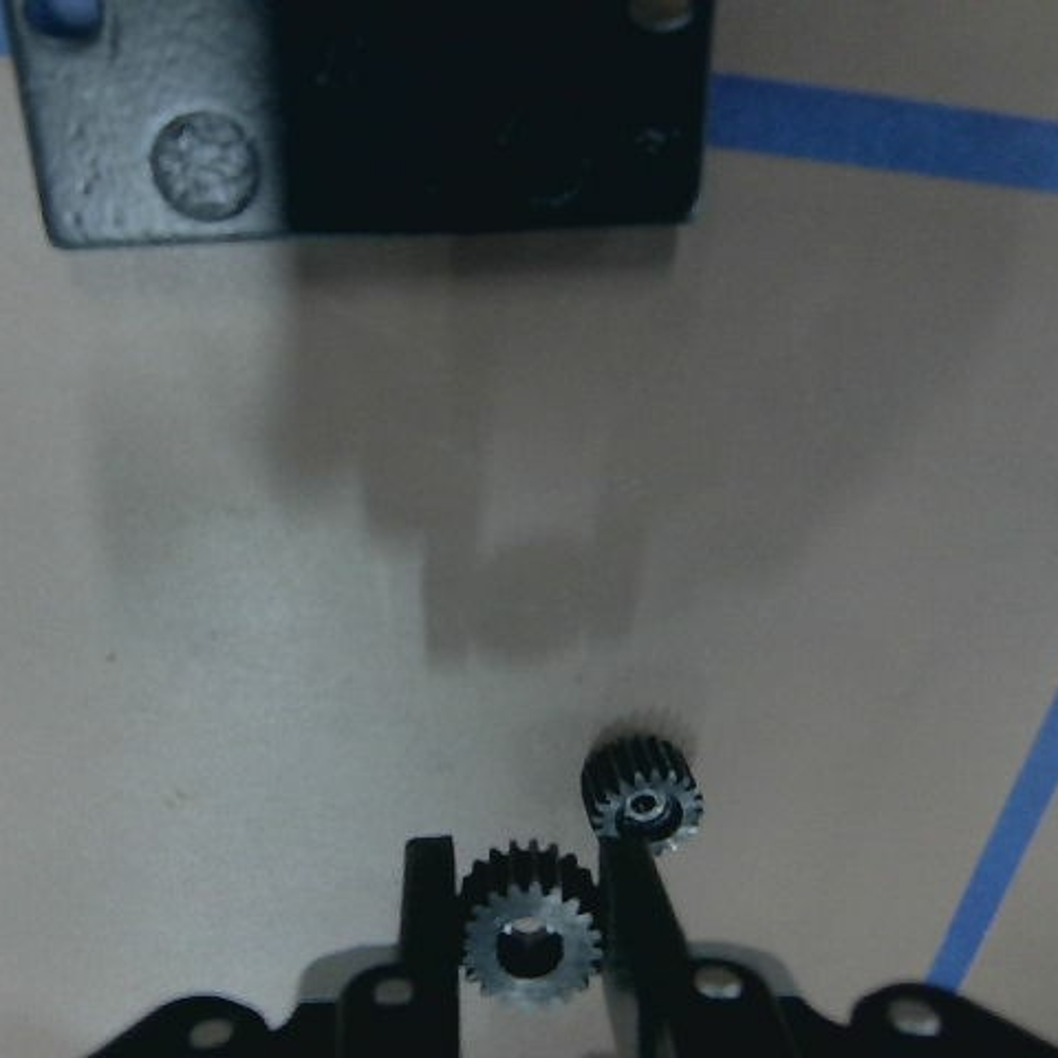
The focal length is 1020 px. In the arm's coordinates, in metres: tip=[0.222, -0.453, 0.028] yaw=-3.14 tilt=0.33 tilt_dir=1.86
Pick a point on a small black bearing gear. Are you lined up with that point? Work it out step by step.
Small black bearing gear: at (527, 948)
Going straight down, the gripper lands at: (526, 899)
Error right in the picture ≈ -0.002 m
Error up in the picture ≈ 0.001 m
Picture right, in the arm's axes = (cos(yaw), sin(yaw)) = (cos(-3.14), sin(-3.14)) = (-1.000, -0.002)
Picture up, in the arm's axes = (-sin(yaw), cos(yaw)) = (0.002, -1.000)
Move = error right × picture right + error up × picture up = -0.002 × (-1.000, -0.002) + 0.001 × (0.002, -1.000) = (0.002, -0.001) m
Goal = tip + move = (0.222, -0.453) + (0.002, -0.001) = (0.224, -0.454) m
Length of the move = √(0.002² + (-0.001)²) = 0.002 m
Lined up (within 0.02 m)? 0.002 < 0.02, so yes
